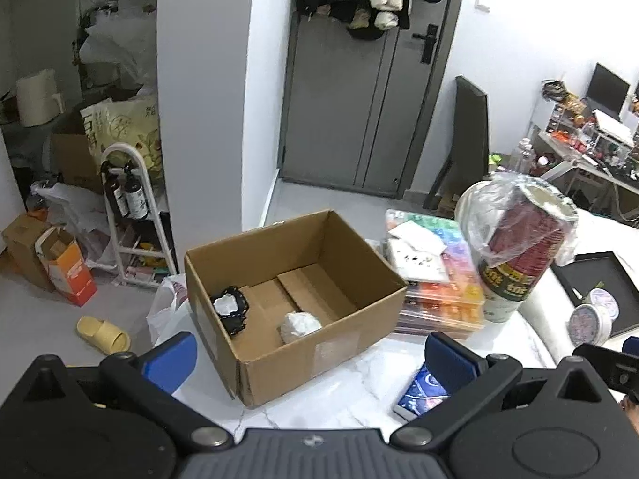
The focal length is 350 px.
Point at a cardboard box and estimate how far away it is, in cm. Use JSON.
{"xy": [306, 263], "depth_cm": 50.1}
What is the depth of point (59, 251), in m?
1.045
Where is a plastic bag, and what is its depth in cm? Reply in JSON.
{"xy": [517, 208], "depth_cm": 38.4}
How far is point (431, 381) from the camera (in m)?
0.370
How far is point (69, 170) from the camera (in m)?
1.322
